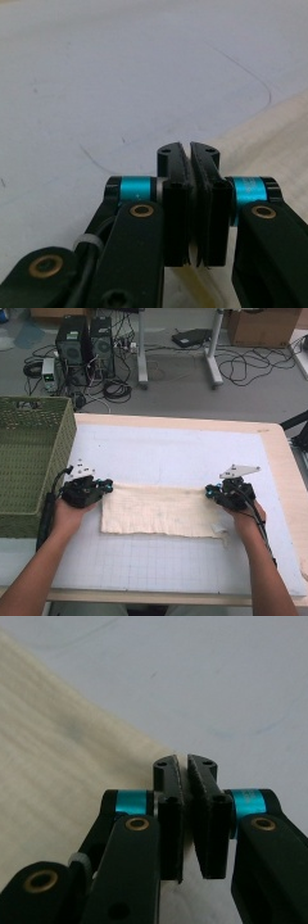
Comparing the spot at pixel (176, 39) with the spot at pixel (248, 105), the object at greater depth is the spot at pixel (176, 39).
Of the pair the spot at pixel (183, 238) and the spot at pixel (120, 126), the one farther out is the spot at pixel (120, 126).
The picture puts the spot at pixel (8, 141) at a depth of 0.155m.
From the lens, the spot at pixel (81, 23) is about 0.247m away.
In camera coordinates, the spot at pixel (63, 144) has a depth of 0.158m.
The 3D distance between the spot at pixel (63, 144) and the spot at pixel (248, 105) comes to 0.126m.
